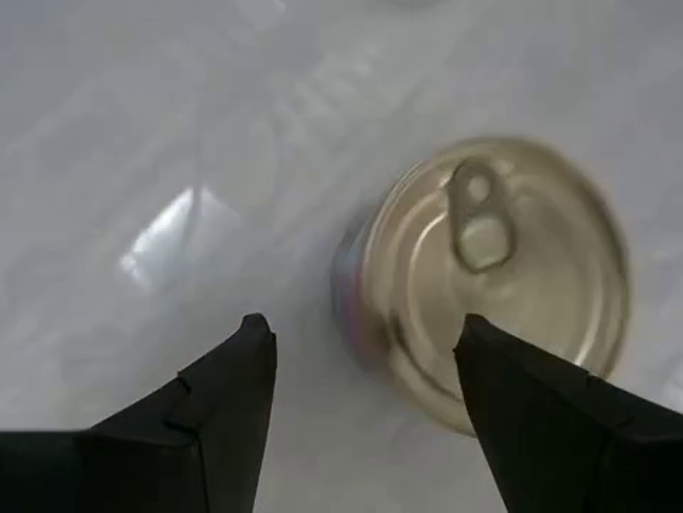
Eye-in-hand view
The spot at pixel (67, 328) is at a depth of 13.2 centimeters.
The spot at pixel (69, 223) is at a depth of 13.5 centimeters.
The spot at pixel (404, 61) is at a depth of 17.8 centimeters.
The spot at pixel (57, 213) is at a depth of 13.5 centimeters.
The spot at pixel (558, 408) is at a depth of 6.7 centimeters.
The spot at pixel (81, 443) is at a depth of 3.5 centimeters.
